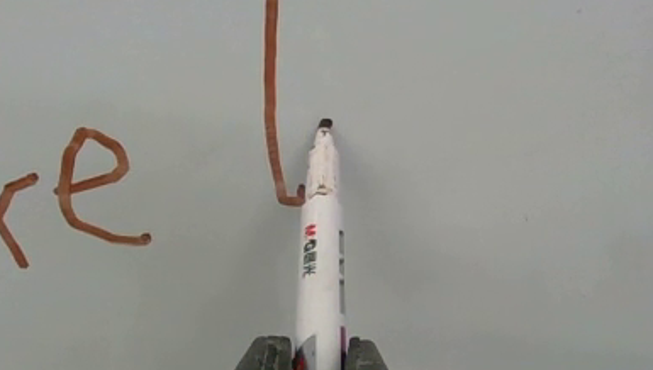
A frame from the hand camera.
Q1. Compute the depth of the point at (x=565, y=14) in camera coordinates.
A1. Looks like 19.3cm.

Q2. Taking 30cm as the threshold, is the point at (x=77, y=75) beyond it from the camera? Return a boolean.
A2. False

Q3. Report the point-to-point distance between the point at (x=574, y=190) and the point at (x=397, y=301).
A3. roughly 6.2cm

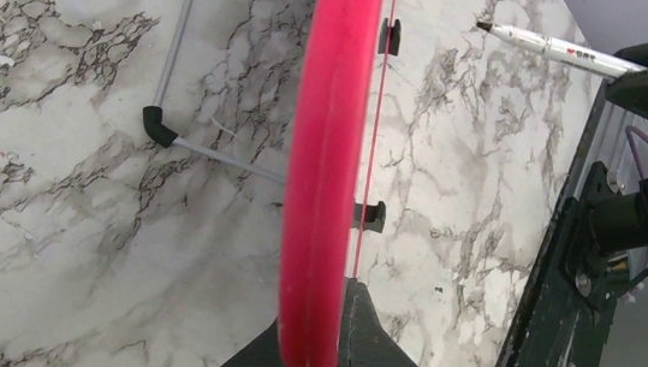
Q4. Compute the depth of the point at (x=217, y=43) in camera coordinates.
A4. Looks like 35.5cm.

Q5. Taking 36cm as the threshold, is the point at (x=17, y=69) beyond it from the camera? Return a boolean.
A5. False

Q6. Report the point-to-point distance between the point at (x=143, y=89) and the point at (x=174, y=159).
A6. roughly 4.4cm

